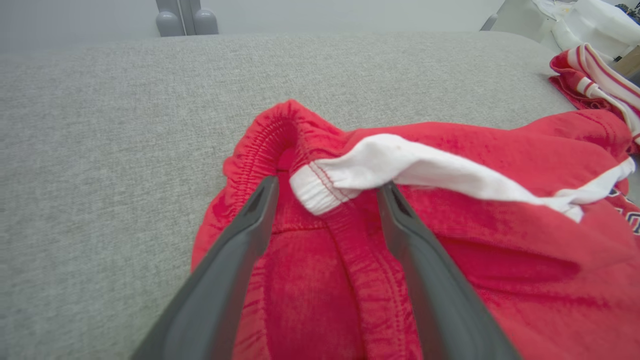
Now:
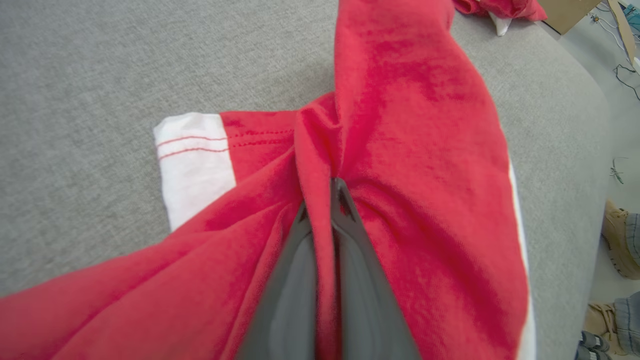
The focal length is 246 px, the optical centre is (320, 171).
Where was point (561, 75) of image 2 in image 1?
out of view
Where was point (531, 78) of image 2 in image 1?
out of view
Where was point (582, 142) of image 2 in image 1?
out of view
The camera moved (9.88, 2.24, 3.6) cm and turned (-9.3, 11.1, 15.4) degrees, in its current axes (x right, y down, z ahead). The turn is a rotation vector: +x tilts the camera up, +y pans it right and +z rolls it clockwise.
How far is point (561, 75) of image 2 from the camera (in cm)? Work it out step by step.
Same point in image 1: out of view, so can't triangulate
Depth by eye: about 27.3 cm
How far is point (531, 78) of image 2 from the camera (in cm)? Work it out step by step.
Same point in image 1: out of view, so can't triangulate
Depth by eye: about 23.6 cm
